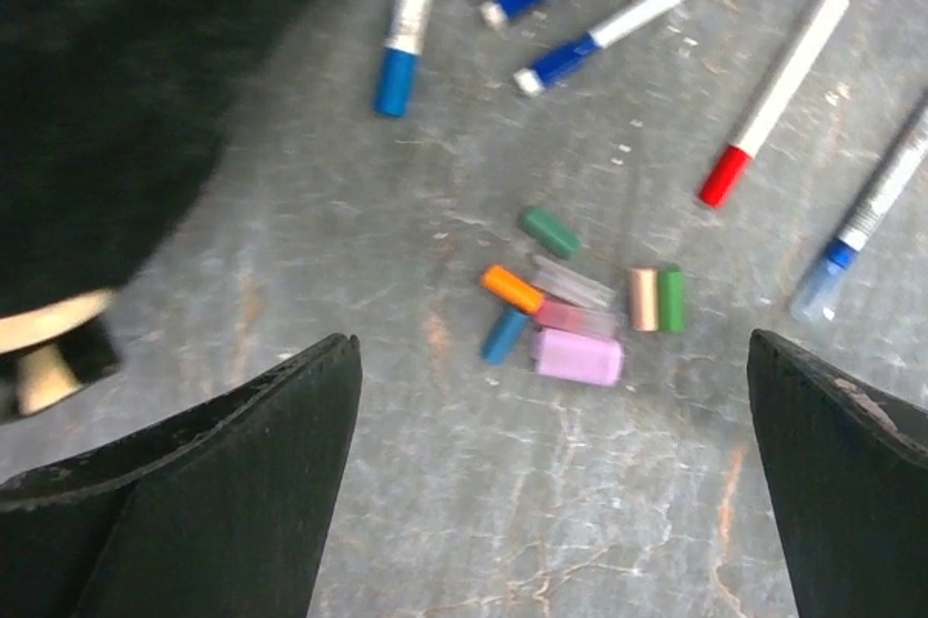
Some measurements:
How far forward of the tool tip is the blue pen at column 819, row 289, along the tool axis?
Roughly 11.7 centimeters
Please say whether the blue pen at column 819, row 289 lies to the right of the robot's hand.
Yes
